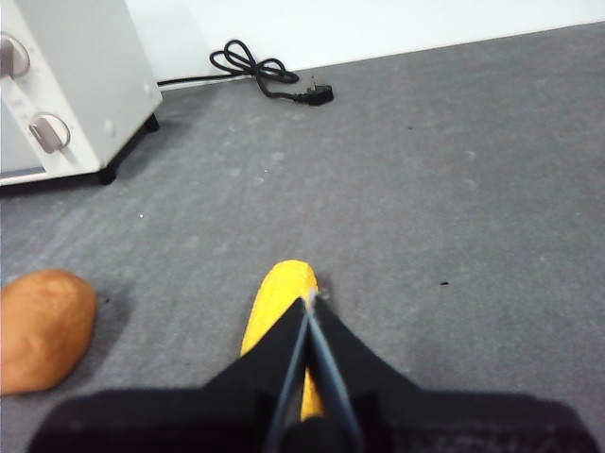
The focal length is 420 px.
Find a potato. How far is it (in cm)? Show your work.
Position in the image: (43, 329)
Endpoints: (49, 269), (49, 388)
Size in the image = 388 − 269 = 119 px
Real size ≈ 7.5 cm
Depth = focal length × real size / size in the image = 420 × 7.5 / 119 = 26.5 cm
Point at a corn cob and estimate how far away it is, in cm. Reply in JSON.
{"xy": [278, 302], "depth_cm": 23.7}
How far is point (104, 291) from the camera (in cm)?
33.7
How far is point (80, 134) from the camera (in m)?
0.433
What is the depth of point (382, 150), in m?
0.446
